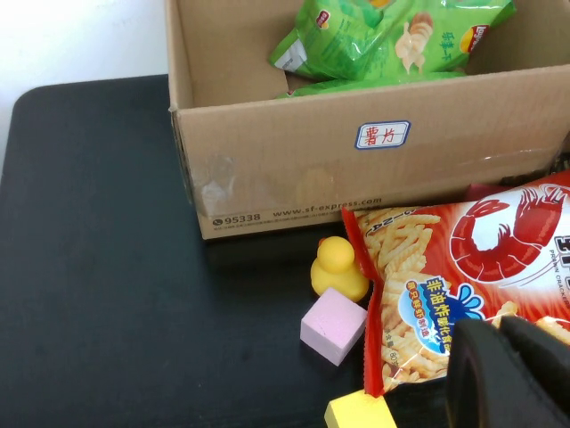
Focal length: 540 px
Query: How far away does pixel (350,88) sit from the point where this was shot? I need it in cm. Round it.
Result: 49 centimeters
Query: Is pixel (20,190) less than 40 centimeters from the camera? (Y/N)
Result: N
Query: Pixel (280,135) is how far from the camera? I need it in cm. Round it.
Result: 38 centimeters
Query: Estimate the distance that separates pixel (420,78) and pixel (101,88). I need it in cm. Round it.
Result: 35 centimeters
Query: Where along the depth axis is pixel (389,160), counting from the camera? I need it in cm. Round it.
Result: 42 centimeters
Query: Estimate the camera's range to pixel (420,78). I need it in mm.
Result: 499 millimeters
